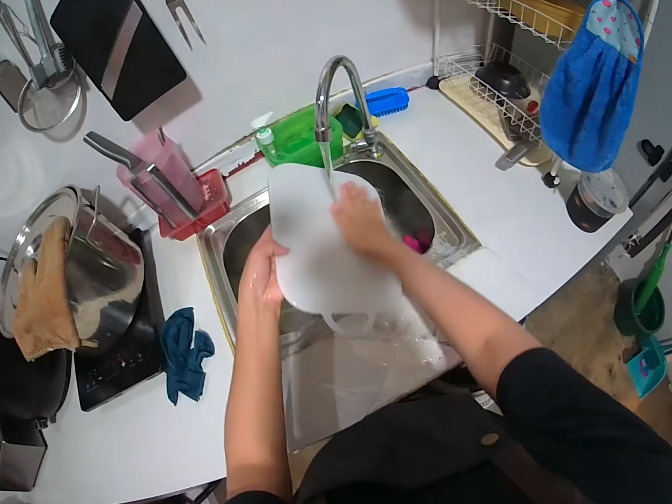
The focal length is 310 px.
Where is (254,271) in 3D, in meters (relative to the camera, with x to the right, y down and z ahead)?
(-0.105, 0.024, 0.396)

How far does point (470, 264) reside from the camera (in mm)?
504

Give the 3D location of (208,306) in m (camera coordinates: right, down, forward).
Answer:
(-0.244, 0.102, 0.555)

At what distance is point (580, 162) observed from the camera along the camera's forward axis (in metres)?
0.406

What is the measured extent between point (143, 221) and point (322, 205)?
1.514 feet

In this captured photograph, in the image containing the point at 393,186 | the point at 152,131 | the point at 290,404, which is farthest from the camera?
the point at 393,186

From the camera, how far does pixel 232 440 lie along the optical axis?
1.010 ft

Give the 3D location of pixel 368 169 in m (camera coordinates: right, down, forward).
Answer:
(0.072, -0.182, 0.669)

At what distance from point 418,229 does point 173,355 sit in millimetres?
578

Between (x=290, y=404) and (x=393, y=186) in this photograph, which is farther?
(x=393, y=186)

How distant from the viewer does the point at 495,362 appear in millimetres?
269

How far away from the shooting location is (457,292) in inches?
13.99

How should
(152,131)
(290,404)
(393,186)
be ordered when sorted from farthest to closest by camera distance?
(393,186) → (152,131) → (290,404)

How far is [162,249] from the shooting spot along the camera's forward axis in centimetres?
64.8

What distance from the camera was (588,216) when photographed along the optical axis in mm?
454

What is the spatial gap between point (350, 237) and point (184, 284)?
1.207 ft

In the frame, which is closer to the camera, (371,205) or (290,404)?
(290,404)

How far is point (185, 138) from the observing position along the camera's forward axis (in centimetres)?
60.2

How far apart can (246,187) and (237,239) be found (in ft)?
0.427

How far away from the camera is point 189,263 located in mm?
610

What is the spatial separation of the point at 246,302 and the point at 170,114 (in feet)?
1.343

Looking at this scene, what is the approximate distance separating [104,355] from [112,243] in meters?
0.235
